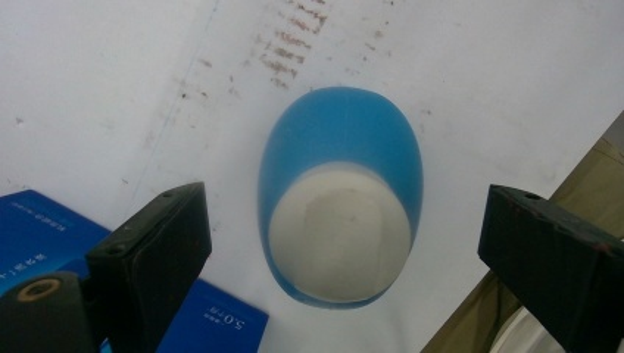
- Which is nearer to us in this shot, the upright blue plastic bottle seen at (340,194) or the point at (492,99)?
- The upright blue plastic bottle seen at (340,194) is nearer the lens.
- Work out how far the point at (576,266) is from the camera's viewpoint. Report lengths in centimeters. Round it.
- 6 cm or so.
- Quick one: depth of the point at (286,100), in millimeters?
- Approximately 258 mm.
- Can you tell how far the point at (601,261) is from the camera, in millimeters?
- The camera is 60 mm from the point at (601,261).
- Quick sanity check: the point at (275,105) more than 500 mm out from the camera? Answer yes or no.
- No
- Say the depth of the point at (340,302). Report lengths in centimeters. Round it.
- Its depth is about 8 cm.
